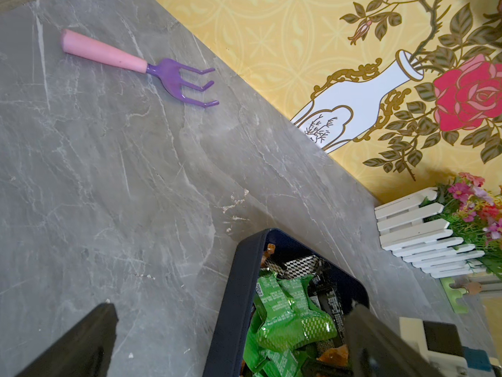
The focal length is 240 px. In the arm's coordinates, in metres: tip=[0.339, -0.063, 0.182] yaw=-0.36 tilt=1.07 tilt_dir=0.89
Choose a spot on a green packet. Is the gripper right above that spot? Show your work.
Green packet: pixel (294, 325)
Spot straight below the gripper: (132, 323)
Error right in the image ~ 0.171 m
Error up in the image ~ -0.001 m
Image right, in the arm's axes = (cos(yaw), sin(yaw)) = (cos(-0.36), sin(-0.36)) = (0.936, -0.352)
Image up, in the arm's axes = (-sin(yaw), cos(yaw)) = (0.352, 0.936)
Move = error right * image right + error up * image up = 0.171 * (0.936, -0.352) + (-0.001) * (0.352, 0.936) = (0.160, -0.061) m
Goal = tip + move = (0.339, -0.063) + (0.160, -0.061) = (0.499, -0.124) m
Distance to move = sqrt(0.160**2 + (-0.061)**2) = 0.171 m
Lined up (within 0.02 m)? 0.171 >= 0.02, so no
